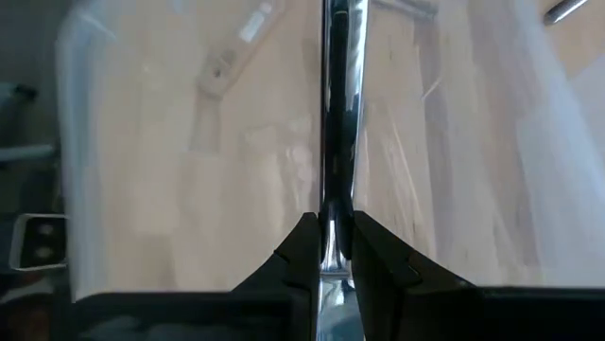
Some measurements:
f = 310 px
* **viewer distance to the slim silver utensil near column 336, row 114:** 9cm
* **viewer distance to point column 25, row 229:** 24cm
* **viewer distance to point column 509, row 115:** 25cm
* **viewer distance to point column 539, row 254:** 23cm
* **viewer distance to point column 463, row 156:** 25cm
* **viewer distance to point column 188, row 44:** 30cm
